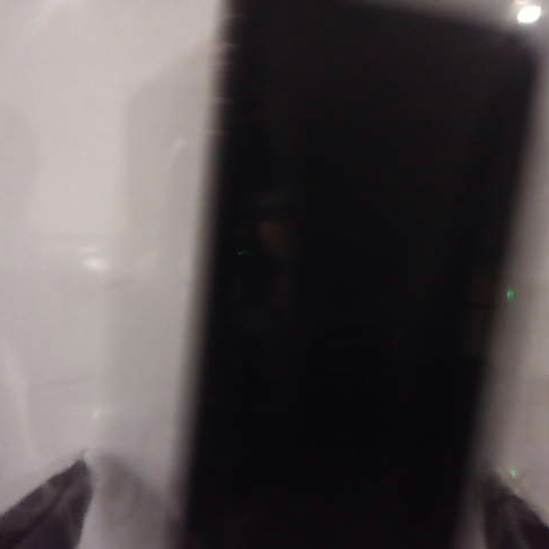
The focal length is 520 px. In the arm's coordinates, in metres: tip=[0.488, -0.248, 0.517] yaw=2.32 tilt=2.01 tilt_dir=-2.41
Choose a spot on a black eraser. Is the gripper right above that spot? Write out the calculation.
Black eraser: at (359, 286)
Where the gripper would land: (283, 483)
Error right in the image ≈ 0.015 m
Error up in the image ≈ 0.008 m
Image right, in the arm's axes = (cos(yaw), sin(yaw)) = (cos(2.32), sin(2.32)) = (-0.681, 0.732)
Image up, in the arm's axes = (-sin(yaw), cos(yaw)) = (-0.732, -0.681)
Move = error right × image right + error up × image up = 0.015 × (-0.681, 0.732) + 0.008 × (-0.732, -0.681) = (-0.016, 0.006) m
New position = tip + move = (0.488, -0.248) + (-0.016, 0.006) = (0.472, -0.242) m
Length of the move = √((-0.016)² + 0.006²) = 0.017 m
Lined up (within 0.02 m)? 0.017 < 0.02, so yes
